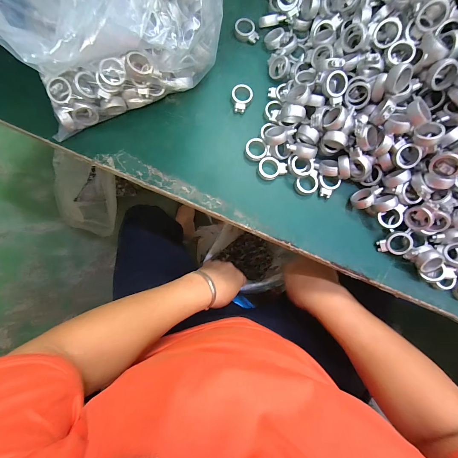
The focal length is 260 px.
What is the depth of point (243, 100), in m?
0.308
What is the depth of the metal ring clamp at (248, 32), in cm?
32.7
